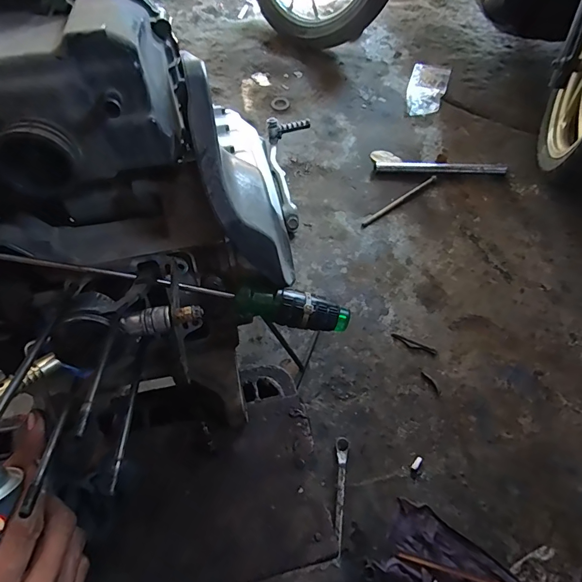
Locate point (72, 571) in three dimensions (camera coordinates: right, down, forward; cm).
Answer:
(-15.2, 19.5, 26.9)

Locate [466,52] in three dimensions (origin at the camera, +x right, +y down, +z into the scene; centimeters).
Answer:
(56.0, -76.2, 123.6)

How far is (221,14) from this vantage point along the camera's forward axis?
4.517 feet

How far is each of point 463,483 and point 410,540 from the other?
0.129m

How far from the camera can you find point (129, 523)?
36.3 centimetres

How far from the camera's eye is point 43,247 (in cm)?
32.8

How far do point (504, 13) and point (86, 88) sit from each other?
3.730 ft

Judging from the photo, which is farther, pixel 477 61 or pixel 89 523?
pixel 477 61

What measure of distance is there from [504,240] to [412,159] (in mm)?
323

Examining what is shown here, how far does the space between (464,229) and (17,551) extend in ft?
3.094

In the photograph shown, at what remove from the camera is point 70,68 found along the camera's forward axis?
26.6 cm

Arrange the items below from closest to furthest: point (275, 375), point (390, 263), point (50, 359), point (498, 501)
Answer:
point (50, 359)
point (275, 375)
point (498, 501)
point (390, 263)

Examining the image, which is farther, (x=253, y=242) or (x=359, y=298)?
(x=359, y=298)

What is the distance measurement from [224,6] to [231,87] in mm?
486

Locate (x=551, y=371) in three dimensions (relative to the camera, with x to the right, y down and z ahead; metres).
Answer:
(0.503, 0.156, 0.746)

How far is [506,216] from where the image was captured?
93.3 centimetres

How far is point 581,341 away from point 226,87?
1.127m

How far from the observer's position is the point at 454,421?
698 millimetres

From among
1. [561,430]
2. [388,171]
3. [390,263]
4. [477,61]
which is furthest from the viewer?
[477,61]

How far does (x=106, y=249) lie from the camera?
0.347m

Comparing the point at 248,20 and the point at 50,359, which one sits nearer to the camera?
the point at 50,359

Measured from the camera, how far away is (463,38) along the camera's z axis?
4.213 ft

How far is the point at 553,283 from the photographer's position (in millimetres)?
837
